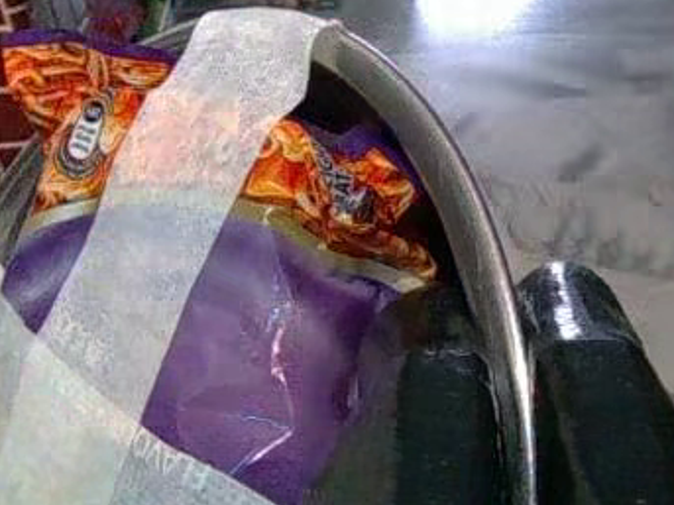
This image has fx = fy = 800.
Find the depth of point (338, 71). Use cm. ~11.8 cm.
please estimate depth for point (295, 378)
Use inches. ~4.2 in.
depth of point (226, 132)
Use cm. ~12.0 cm.
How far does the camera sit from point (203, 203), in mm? ~118 mm.
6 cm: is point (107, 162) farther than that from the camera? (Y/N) Y.
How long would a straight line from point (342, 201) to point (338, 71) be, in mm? ~21 mm.
